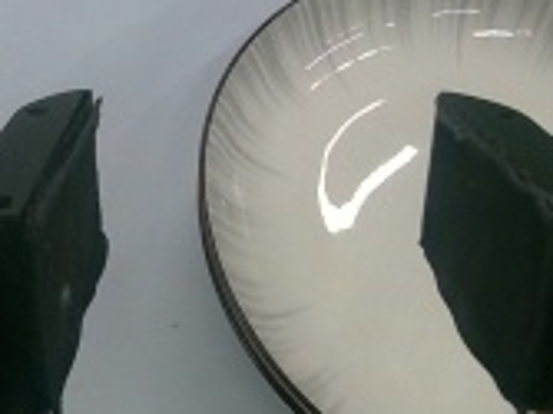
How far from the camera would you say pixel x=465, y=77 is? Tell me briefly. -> Judging by eye, pixel x=465, y=77 is 264 millimetres from the camera.
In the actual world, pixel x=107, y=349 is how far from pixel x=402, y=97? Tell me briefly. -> The distance separating pixel x=107, y=349 and pixel x=402, y=97 is roughly 132 millimetres.
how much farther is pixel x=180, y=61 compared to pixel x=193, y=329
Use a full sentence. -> Pixel x=180, y=61 is more remote from the camera than pixel x=193, y=329 by 49 millimetres.
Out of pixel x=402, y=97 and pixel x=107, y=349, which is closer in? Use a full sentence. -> From the camera's viewpoint, the closer of pixel x=402, y=97 and pixel x=107, y=349 is pixel x=107, y=349.
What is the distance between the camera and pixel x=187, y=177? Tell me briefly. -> From the lens, pixel x=187, y=177 is about 246 millimetres away.
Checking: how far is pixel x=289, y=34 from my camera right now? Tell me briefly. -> The camera is separated from pixel x=289, y=34 by 237 millimetres.
